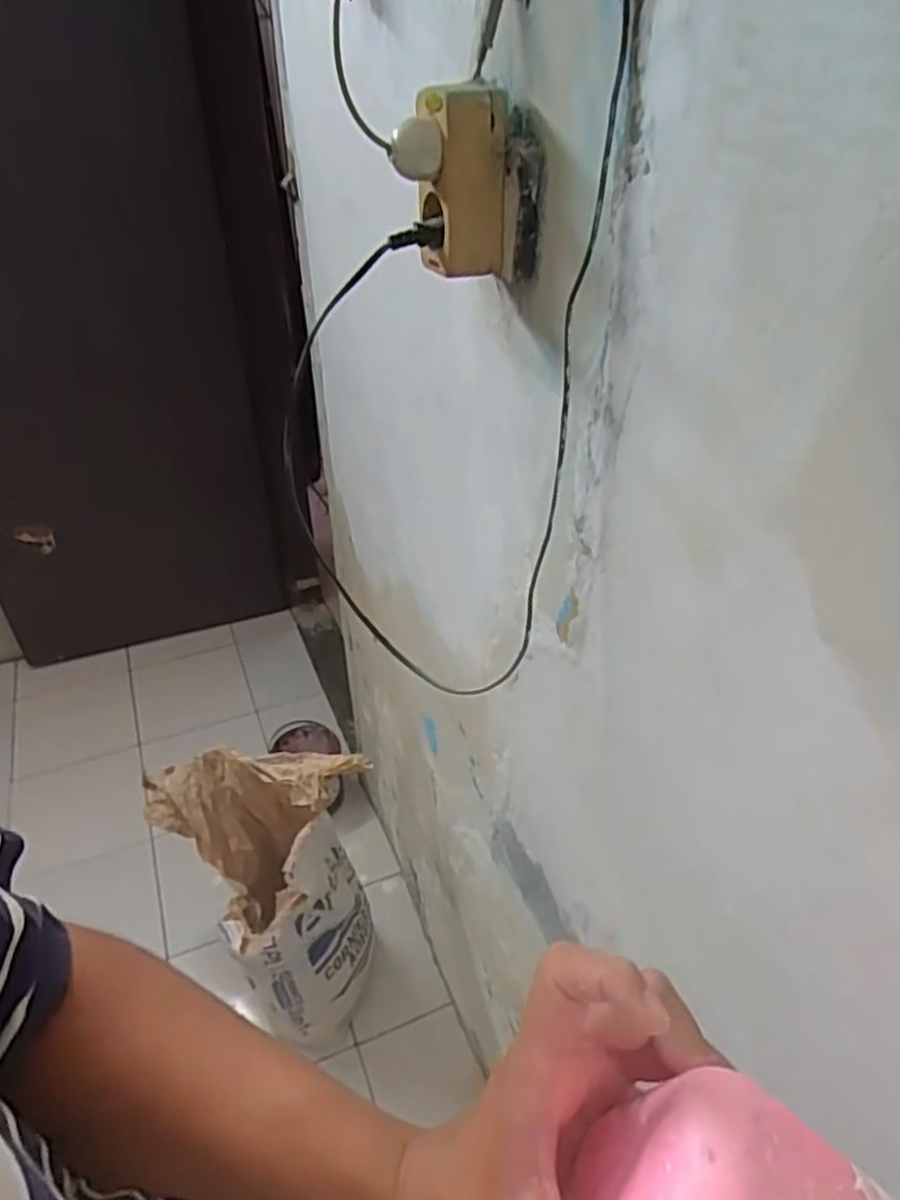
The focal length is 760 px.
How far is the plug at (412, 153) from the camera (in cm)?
49.4
